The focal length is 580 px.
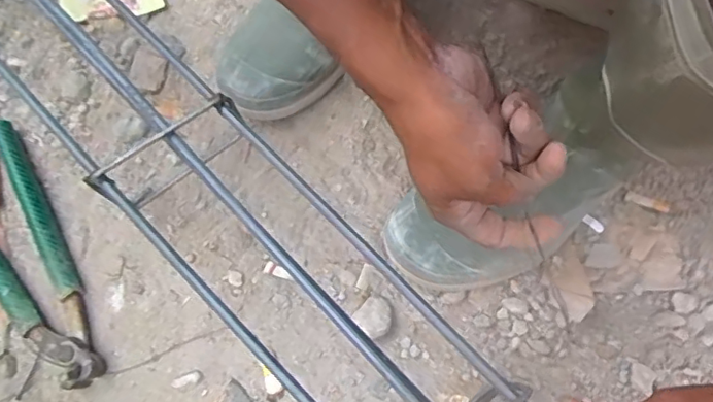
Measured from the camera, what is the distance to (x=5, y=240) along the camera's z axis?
525mm

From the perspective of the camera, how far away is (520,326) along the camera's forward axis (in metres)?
0.45

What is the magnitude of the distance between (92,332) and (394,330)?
0.24 meters

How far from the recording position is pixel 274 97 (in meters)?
0.50

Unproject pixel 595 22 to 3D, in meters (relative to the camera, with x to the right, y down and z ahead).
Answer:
(0.226, -0.169, 0.524)

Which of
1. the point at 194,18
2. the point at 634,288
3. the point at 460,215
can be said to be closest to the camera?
the point at 460,215

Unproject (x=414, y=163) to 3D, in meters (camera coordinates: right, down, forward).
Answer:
(0.034, -0.022, 0.326)

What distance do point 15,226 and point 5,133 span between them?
0.285ft

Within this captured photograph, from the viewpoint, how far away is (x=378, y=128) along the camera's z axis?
527 mm

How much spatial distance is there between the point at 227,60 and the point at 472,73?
0.26 m

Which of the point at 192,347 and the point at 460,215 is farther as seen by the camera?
the point at 192,347

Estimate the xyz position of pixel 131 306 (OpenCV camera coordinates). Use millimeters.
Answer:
(-184, 86, 497)

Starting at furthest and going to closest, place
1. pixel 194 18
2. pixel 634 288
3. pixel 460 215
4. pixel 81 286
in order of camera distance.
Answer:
1. pixel 194 18
2. pixel 81 286
3. pixel 634 288
4. pixel 460 215

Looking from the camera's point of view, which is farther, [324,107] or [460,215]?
[324,107]

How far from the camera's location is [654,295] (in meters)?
0.45

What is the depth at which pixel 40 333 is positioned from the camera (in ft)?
1.56

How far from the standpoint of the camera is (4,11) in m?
0.61

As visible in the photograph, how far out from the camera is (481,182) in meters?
0.31

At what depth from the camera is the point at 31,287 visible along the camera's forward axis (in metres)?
0.51

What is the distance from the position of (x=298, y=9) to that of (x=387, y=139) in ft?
0.78

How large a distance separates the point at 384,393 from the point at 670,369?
0.730 ft

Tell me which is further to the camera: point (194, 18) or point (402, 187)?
point (194, 18)

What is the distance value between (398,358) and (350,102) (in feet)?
0.76
